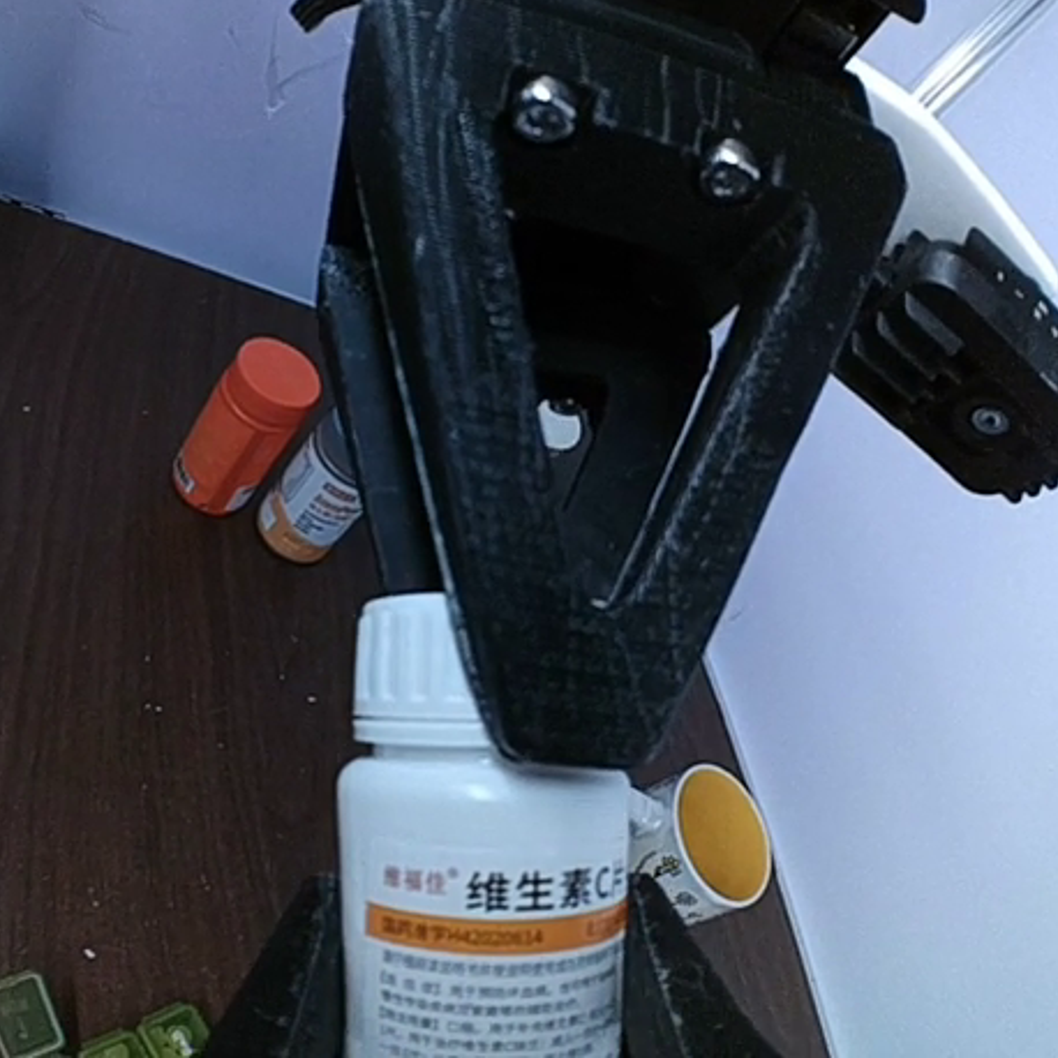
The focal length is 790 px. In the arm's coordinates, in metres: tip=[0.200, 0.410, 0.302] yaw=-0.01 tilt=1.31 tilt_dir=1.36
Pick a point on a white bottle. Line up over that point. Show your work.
White bottle: pixel (483, 862)
Spot straight below the gripper: (489, 918)
Offset right in the picture ~ -0.019 m
Offset up in the picture ~ -0.004 m
Picture right, in the arm's axes = (cos(yaw), sin(yaw)) = (cos(-0.01), sin(-0.01)) = (1.000, -0.010)
Picture up, in the arm's axes = (-sin(yaw), cos(yaw)) = (0.010, 1.000)
Move = offset right * picture right + offset up * picture up = -0.019 * (1.000, -0.010) + (-0.004) * (0.010, 1.000) = (-0.019, -0.004) m
Goal = tip + move = (0.200, 0.410) + (-0.019, -0.004) = (0.181, 0.406) m
Distance to move = sqrt((-0.019)**2 + (-0.004)**2) = 0.019 m
Lined up to begin with (within 0.02 m)? 0.019 < 0.02, so yes
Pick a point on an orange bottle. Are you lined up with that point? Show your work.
Orange bottle: pixel (269, 389)
Spot straight below the gripper: (489, 918)
Offset right in the picture ~ -0.018 m
Offset up in the picture ~ 0.309 m
Picture right, in the arm's axes = (cos(yaw), sin(yaw)) = (cos(-0.01), sin(-0.01)) = (1.000, -0.010)
Picture up, in the arm's axes = (-sin(yaw), cos(yaw)) = (0.010, 1.000)
Move = offset right * picture right + offset up * picture up = -0.018 * (1.000, -0.010) + 0.309 * (0.010, 1.000) = (-0.015, 0.309) m
Goal = tip + move = (0.200, 0.410) + (-0.015, 0.309) = (0.185, 0.719) m
Distance to move = sqrt((-0.015)**2 + 0.309**2) = 0.309 m
Lined up (within 0.02 m)? 0.309 >= 0.02, so no
